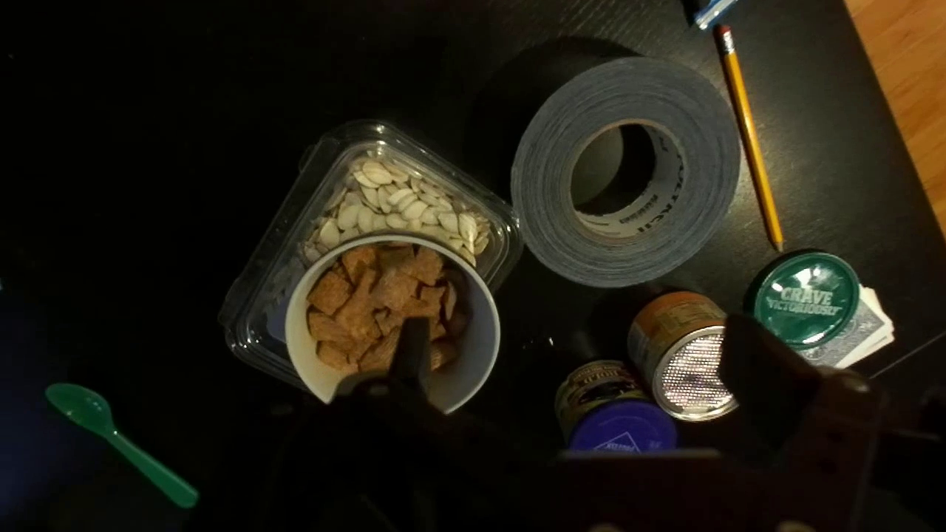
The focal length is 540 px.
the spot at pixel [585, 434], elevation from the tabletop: 6.7 cm
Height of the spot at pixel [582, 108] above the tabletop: 5.0 cm
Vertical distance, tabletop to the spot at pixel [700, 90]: 4.7 cm
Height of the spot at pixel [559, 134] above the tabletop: 5.0 cm
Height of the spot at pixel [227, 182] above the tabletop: 0.0 cm
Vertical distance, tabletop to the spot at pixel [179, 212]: 0.0 cm
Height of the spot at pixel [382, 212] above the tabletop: 4.7 cm
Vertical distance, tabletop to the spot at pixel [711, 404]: 5.9 cm
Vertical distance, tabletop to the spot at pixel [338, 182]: 6.2 cm
